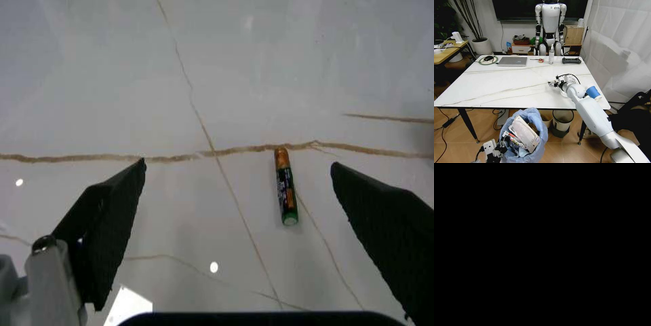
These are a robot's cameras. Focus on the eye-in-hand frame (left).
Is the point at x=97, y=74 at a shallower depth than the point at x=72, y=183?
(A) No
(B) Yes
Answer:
(A) No
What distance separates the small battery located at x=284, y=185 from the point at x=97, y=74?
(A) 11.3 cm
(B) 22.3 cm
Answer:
(B) 22.3 cm
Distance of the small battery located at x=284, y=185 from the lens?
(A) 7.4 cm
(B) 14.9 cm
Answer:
(B) 14.9 cm
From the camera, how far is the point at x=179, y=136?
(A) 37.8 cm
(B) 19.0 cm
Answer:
(B) 19.0 cm
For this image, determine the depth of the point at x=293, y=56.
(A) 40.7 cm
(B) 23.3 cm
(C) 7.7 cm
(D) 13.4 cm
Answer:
(B) 23.3 cm
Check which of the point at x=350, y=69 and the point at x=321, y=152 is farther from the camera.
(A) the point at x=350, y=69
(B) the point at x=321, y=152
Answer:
(A) the point at x=350, y=69
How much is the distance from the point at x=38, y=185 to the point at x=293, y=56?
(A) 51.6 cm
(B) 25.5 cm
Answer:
(B) 25.5 cm
